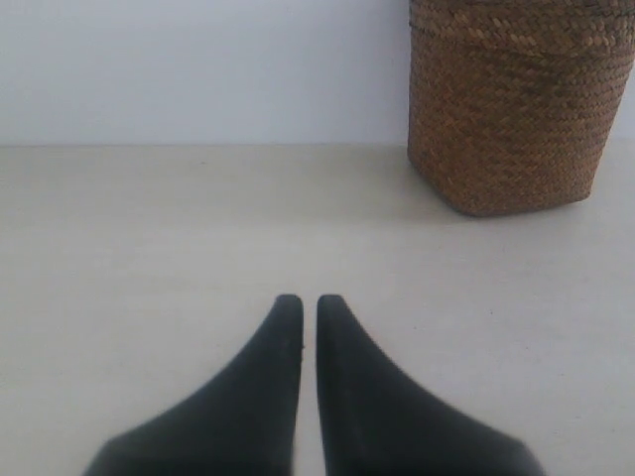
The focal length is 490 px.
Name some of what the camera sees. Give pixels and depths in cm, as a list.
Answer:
- wicker basket [511, 108]: 44.6 cm

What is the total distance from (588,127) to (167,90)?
0.494 meters

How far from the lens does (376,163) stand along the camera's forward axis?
0.637 metres

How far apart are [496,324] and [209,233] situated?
27.8 cm

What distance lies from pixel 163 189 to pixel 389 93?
1.046ft

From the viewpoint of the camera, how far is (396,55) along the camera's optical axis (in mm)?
629

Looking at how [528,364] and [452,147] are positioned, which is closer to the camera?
[528,364]

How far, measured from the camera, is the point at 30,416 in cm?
31.2

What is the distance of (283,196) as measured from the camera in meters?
0.558

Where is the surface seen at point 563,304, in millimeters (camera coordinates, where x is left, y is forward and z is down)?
(-203, 403, 73)

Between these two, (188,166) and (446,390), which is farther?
(188,166)

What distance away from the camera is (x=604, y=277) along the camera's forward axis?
436 mm

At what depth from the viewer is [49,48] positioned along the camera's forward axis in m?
0.609

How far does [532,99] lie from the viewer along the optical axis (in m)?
0.439

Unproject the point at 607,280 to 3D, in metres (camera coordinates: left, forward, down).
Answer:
(-0.256, 0.432, 0.056)

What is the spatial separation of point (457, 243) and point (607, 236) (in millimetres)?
152

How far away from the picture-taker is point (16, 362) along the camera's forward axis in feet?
1.146

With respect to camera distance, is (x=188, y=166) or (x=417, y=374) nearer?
(x=417, y=374)
